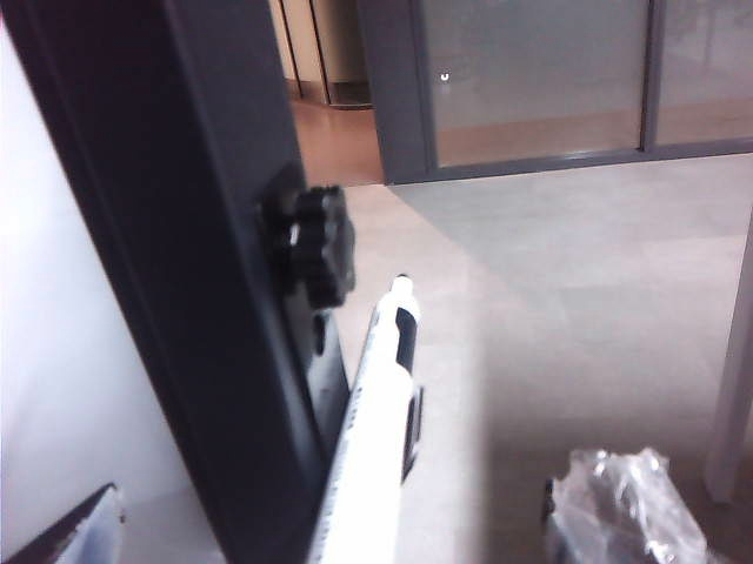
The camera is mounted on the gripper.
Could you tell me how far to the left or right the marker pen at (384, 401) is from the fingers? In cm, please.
0.8cm to the right.
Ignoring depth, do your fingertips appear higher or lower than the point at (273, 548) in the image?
Higher.
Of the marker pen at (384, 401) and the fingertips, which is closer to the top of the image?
The marker pen at (384, 401).
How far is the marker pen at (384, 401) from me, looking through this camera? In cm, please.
13.1cm.
